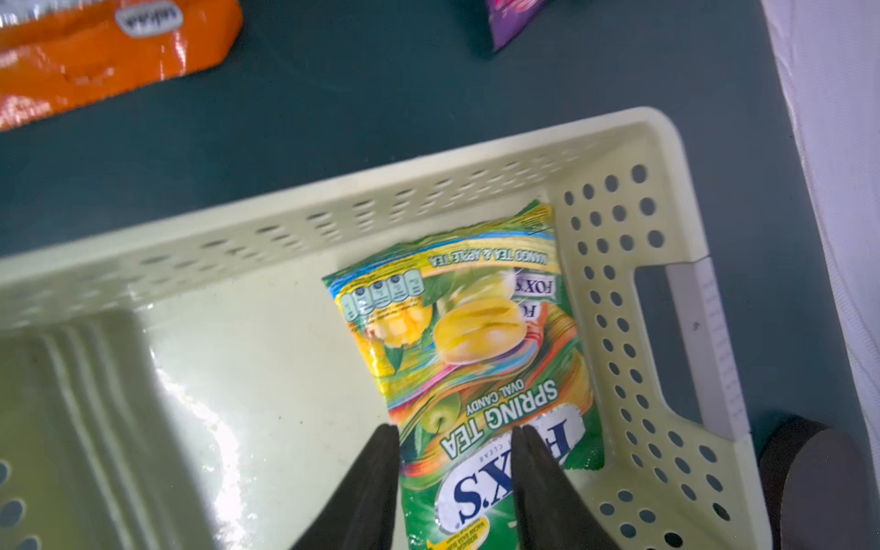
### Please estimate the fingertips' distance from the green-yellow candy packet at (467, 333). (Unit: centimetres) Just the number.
7.4

